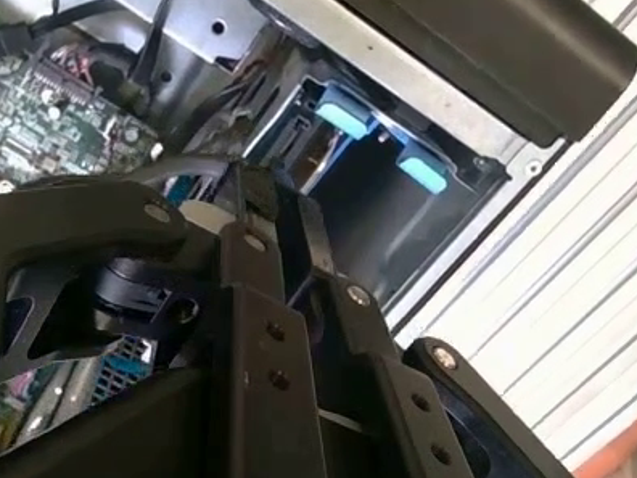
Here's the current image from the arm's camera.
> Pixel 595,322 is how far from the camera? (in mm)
Approximately 434 millimetres
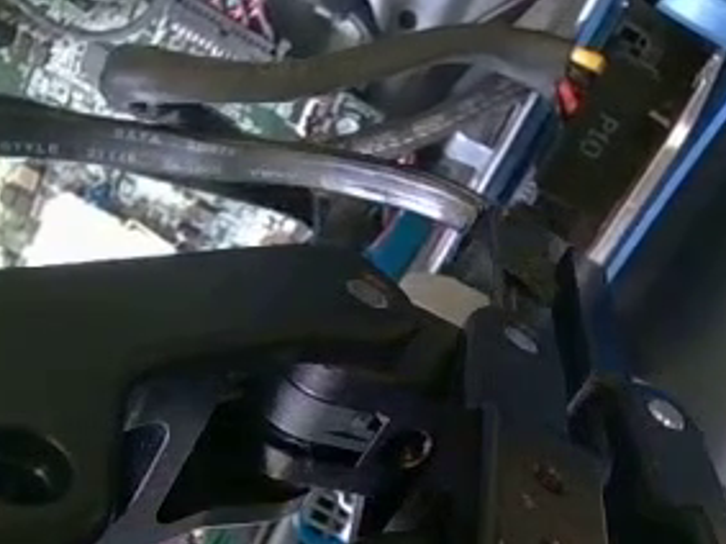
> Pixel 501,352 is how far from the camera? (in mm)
Approximately 113 millimetres
